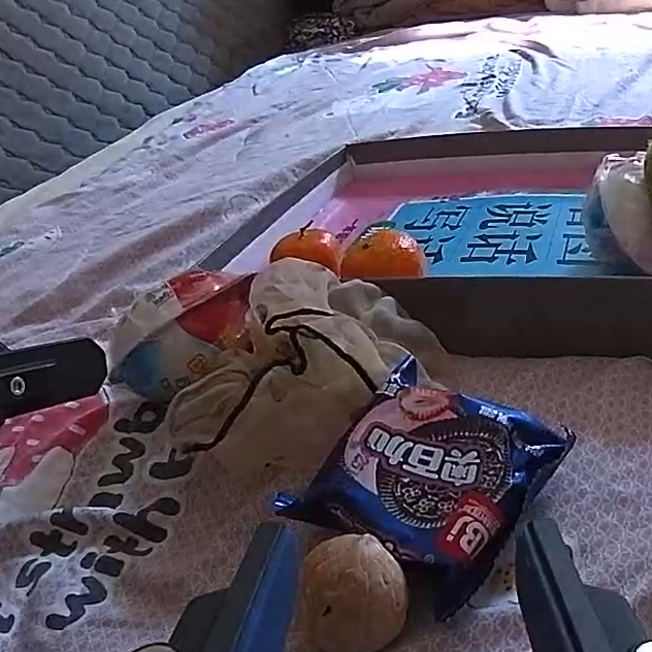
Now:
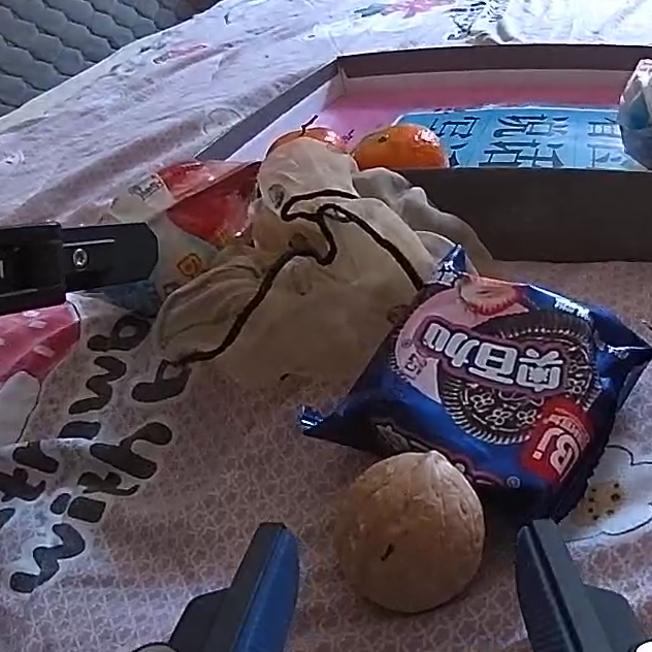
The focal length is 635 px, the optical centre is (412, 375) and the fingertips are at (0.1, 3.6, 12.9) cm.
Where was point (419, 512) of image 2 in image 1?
[350, 582]
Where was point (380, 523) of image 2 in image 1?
[320, 589]
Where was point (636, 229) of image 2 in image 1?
[586, 327]
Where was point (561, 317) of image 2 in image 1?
[483, 422]
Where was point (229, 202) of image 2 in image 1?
[230, 309]
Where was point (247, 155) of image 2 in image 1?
[247, 262]
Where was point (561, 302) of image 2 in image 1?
[485, 409]
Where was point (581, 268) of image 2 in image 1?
[532, 365]
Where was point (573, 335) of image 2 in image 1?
[490, 438]
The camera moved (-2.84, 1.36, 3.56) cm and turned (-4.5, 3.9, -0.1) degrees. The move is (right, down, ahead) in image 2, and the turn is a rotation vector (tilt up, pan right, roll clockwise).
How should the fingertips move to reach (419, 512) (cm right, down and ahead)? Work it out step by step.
Match in image 1: (350, 582)
Lens distortion: small
Corrected for the turn = (350, 582) rotated by (4.5, -3.9, 0.1) degrees = (308, 530)
Disparity in x = 308 - 419 = -111 px
Pixels from centre = 308 - 412 = -104 px
Depth = (focal length * move right - pixels from centre * move ahead) / disparity = (635 * (-2.84) - (-104) * 3.56) / (-111) = (-1803.4 - (-370.24)) / (-111) = -1433.16 / (-111) = 12.9 cm
Right of the camera = (x - centre x) * depth / focal length = (419 - 412) * 12.9 / 635 = 0.1 cm
Down from the camera = (y - centre y) * depth / focal length = (512 - 375) * 12.9 / 635 = 2.8 cm
Offset = (right, down, depth) - fingertips = (0.1, 2.8, 12.9) - (0.1, 3.6, 12.9) = (0.0, -0.8, 0.0) cm
Between the fingers? yes
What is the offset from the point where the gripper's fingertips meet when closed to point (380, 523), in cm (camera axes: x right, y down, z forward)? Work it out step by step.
Match in image 1: (320, 589)
Lens distortion: small
Corrected for the turn = (320, 589) rotated by (4.5, -3.9, 0.1) degrees = (278, 537)
Disparity in x = 278 - 380 = -102 px
Pixels from centre = 278 - 412 = -134 px
Depth = (focal length * move right - pixels from centre * move ahead) / disparity = (635 * (-2.84) - (-134) * 3.56) / (-102) = (-1803.4 - (-477.04)) / (-102) = -1326.36 / (-102) = 13.0 cm
Right of the camera = (x - centre x) * depth / focal length = (380 - 412) * 13.0 / 635 = -0.7 cm
Down from the camera = (y - centre y) * depth / focal length = (523 - 375) * 13.0 / 635 = 3.0 cm
Offset = (right, down, depth) - fingertips = (-0.7, 3.0, 13.0) - (0.1, 3.6, 12.9) = (-0.8, -0.6, 0.1) cm
Between the fingers? yes
